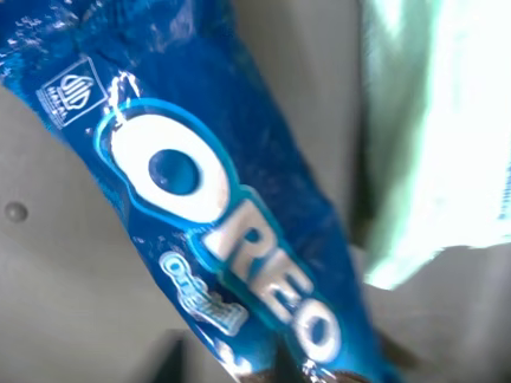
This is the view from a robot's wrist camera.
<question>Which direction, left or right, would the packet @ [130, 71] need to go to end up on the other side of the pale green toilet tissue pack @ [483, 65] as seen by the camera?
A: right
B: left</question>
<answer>A</answer>
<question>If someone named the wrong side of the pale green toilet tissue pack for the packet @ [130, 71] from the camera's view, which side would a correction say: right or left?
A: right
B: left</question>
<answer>B</answer>
